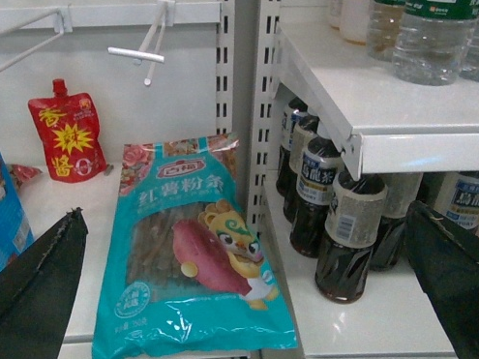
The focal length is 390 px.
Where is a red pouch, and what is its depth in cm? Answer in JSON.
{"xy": [65, 118], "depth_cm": 60.3}
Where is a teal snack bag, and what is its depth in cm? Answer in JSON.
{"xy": [190, 284], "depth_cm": 41.1}
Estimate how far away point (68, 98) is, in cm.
59.1
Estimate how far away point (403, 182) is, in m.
0.469
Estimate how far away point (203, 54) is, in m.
0.623
